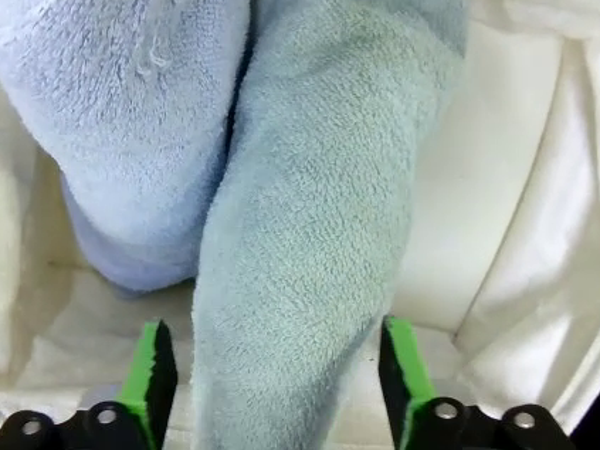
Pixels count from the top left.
The vector from the surface at 13,229 to the pale teal towel seen at 324,195 has a length of 13.1 cm.
The surface at 572,250 lies at a distance from the surface at 41,351 of about 26.9 cm.
Measured in 3D, the distance from the surface at 467,369 to the surface at 480,155 is 11.6 cm.
Between the surface at 41,351 and the pale teal towel seen at 324,195, the one lying at greater depth is the surface at 41,351.
The surface at 535,295 appears at a camera distance of 26.3 cm.
